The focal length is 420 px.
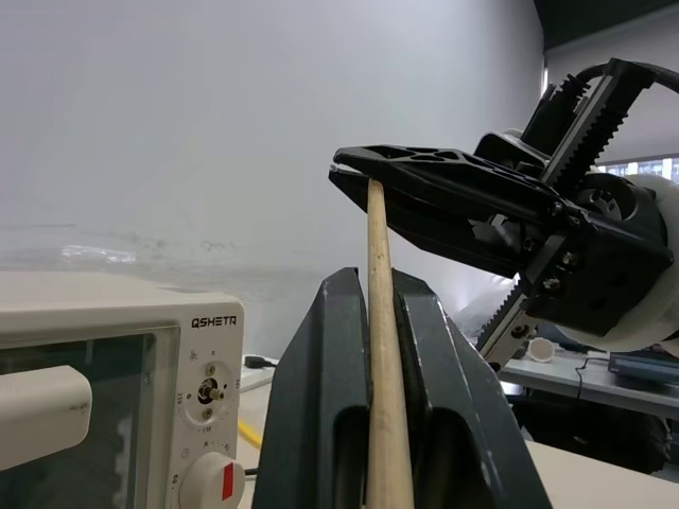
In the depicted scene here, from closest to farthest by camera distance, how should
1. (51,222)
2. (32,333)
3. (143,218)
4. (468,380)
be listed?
(468,380)
(32,333)
(51,222)
(143,218)

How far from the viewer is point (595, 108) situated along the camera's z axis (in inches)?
5.66

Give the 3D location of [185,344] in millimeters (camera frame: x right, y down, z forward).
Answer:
(-98, 56, 267)

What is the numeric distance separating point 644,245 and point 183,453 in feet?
0.89

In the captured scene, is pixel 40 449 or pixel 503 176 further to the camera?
pixel 40 449

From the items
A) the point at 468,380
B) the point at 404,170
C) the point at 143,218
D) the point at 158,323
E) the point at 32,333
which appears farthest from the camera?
the point at 143,218

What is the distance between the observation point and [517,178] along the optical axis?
0.13 meters

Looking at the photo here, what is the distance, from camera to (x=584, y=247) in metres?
0.13

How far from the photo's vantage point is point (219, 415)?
0.933 feet

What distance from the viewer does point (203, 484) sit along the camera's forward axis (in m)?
0.26

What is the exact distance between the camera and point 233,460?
0.28 m

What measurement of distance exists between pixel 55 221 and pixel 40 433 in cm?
44.5

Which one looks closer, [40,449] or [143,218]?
[40,449]

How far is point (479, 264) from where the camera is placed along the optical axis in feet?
0.47

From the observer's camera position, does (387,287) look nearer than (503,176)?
Yes

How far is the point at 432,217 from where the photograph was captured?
137 mm

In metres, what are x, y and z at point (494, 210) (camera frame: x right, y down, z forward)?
(0.048, -0.014, 0.129)

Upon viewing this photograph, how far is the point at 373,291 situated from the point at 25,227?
0.55 metres

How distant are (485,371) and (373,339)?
18 millimetres

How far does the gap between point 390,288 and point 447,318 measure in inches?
0.48

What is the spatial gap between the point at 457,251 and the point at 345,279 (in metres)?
0.07

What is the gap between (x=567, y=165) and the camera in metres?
0.15

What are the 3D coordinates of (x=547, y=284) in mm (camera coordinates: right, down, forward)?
(70, 9, 139)
